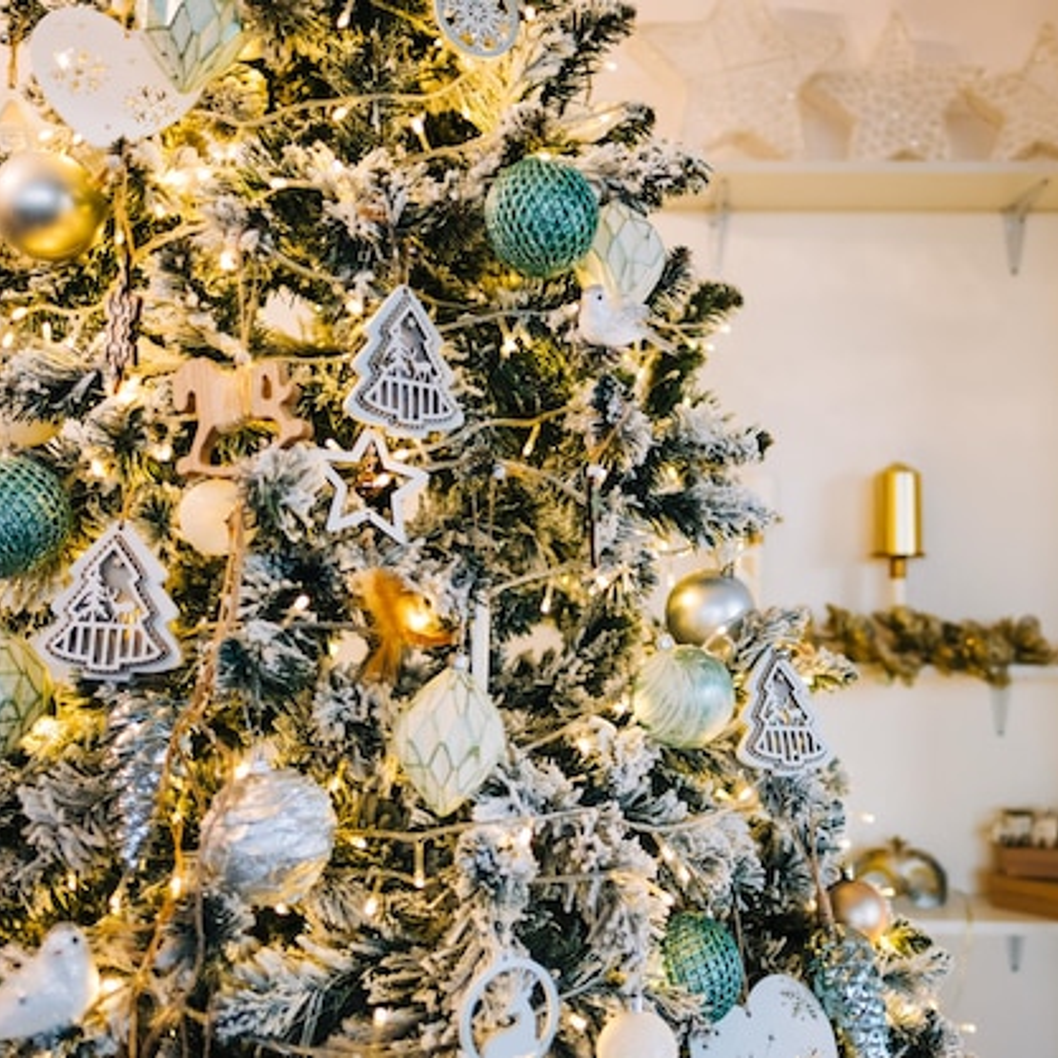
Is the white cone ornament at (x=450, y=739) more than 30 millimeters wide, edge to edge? Yep.
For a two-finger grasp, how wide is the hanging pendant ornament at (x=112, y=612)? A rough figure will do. 8 centimeters.
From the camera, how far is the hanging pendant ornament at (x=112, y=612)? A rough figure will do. 88 centimeters.
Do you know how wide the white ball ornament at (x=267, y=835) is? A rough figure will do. 8 centimeters.
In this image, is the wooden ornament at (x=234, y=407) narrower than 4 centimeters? Nope.
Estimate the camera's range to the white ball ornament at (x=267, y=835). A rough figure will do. 82 centimeters.
